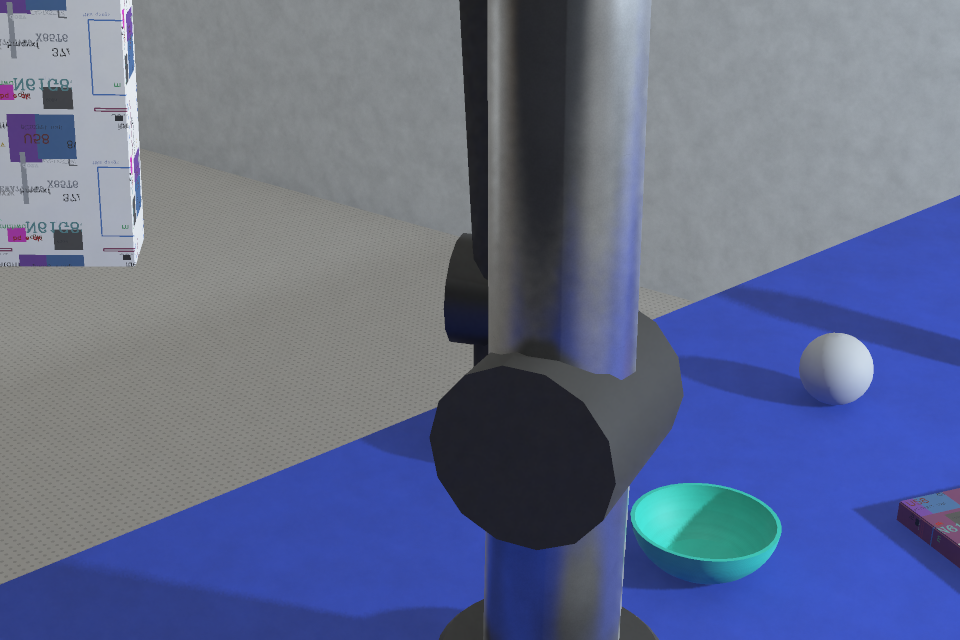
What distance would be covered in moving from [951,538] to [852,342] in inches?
9.91

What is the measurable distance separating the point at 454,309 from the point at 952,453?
0.441m

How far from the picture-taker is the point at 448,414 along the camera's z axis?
2.404ft

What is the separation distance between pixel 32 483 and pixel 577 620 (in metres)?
2.248

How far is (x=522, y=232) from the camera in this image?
695 mm

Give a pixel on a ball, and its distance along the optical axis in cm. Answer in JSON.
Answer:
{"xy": [836, 368], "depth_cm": 119.1}

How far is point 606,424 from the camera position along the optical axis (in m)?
0.701

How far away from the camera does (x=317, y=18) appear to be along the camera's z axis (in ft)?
14.188

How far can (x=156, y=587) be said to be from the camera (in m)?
0.948

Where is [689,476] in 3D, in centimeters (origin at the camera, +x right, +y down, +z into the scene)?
(16.9, 12.6, 110.4)

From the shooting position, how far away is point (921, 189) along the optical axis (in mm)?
3274

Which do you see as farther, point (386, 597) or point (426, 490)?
point (426, 490)

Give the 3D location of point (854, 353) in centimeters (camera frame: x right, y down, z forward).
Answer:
(32.7, 2.9, 119.5)

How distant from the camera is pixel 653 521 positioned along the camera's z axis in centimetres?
100.5

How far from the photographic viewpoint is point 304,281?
3.862 m

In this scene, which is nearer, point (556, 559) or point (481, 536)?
point (556, 559)

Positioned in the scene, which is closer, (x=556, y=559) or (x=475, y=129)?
(x=556, y=559)

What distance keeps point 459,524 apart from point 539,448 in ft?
1.086
